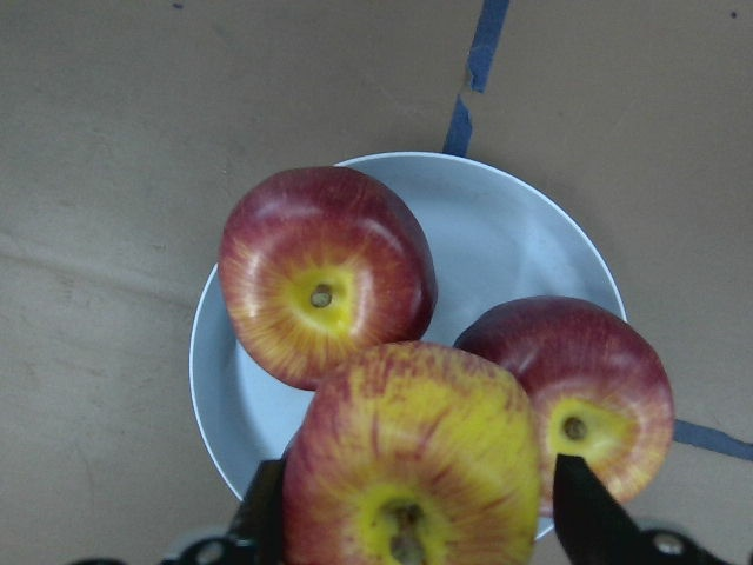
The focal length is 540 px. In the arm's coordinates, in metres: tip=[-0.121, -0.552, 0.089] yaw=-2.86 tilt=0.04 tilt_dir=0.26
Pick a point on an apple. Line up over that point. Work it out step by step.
Apple: at (412, 459)
Where the gripper would land: (420, 483)
Error right in the picture ≈ -0.003 m
Error up in the picture ≈ 0.024 m
Picture right, in the arm's axes = (cos(yaw), sin(yaw)) = (cos(-2.86), sin(-2.86)) = (-0.961, -0.278)
Picture up, in the arm's axes = (-sin(yaw), cos(yaw)) = (0.278, -0.961)
Move = error right × picture right + error up × picture up = -0.003 × (-0.961, -0.278) + 0.024 × (0.278, -0.961) = (0.010, -0.022) m
Goal = tip + move = (-0.121, -0.552) + (0.010, -0.022) = (-0.111, -0.574) m
Distance to move = √(0.010² + (-0.022)²) = 0.024 m
Already lined up (within 0.02 m)? 0.024 ≥ 0.02, so no
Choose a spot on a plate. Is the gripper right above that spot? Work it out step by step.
Plate: at (506, 224)
Where the gripper would land: (420, 483)
Error right in the picture ≈ 0.039 m
Error up in the picture ≈ 0.076 m
Picture right, in the arm's axes = (cos(yaw), sin(yaw)) = (cos(-2.86), sin(-2.86)) = (-0.961, -0.278)
Picture up, in the arm's axes = (-sin(yaw), cos(yaw)) = (0.278, -0.961)
Move = error right × picture right + error up × picture up = 0.039 × (-0.961, -0.278) + 0.076 × (0.278, -0.961) = (-0.016, -0.084) m
Goal = tip + move = (-0.121, -0.552) + (-0.016, -0.084) = (-0.137, -0.636) m
Distance to move = √((-0.016)² + (-0.084)²) = 0.086 m
Lined up (within 0.02 m)? 0.086 ≥ 0.02, so no
